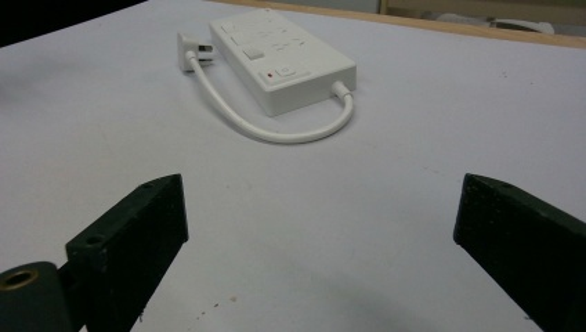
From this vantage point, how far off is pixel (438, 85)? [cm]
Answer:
26.6 centimeters
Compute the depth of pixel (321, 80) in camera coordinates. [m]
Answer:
0.252 meters
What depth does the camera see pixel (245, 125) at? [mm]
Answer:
232 millimeters
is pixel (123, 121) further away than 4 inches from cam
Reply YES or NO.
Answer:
YES
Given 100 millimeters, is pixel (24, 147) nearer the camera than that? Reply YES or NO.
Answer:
NO
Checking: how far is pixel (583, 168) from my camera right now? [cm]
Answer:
18.0 centimeters
